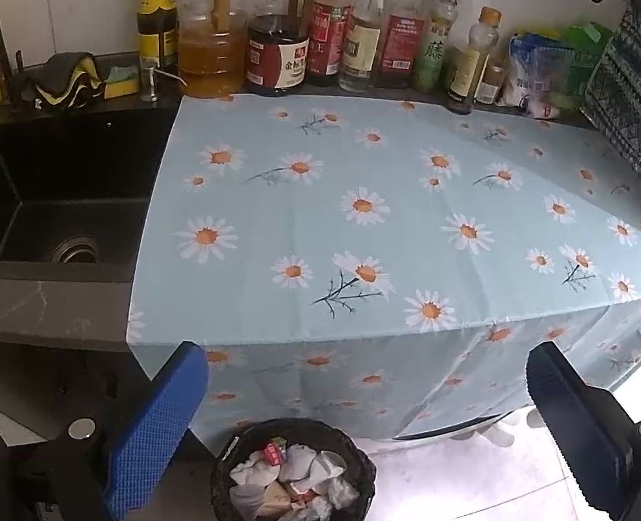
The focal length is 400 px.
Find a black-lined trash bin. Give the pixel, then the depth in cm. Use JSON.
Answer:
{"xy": [294, 490], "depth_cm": 61.5}

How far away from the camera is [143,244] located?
401 millimetres

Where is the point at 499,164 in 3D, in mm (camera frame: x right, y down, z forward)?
(277, -149, 566)

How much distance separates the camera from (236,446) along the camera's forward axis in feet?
1.927

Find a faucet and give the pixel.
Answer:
(0,43)

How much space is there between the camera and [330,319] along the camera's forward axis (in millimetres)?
376

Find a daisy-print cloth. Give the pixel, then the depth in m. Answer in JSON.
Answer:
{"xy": [401, 218], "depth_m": 0.467}

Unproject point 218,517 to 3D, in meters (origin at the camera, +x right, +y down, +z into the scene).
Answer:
(-0.169, 0.396, 0.511)

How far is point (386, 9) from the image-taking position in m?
0.541

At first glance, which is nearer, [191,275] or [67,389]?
[191,275]

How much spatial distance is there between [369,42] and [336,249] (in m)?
0.363

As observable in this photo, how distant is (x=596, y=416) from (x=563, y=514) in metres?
1.411

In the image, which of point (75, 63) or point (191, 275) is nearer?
point (191, 275)

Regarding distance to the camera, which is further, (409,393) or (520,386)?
(520,386)

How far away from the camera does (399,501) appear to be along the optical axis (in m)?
1.007

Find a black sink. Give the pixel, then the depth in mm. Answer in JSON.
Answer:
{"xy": [39, 199], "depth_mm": 654}

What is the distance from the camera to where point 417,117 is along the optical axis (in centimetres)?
61.8

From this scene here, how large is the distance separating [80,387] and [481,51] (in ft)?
2.748

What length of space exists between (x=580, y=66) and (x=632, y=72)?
12.4cm

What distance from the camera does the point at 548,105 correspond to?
0.682 metres

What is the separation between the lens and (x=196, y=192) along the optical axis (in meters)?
0.458
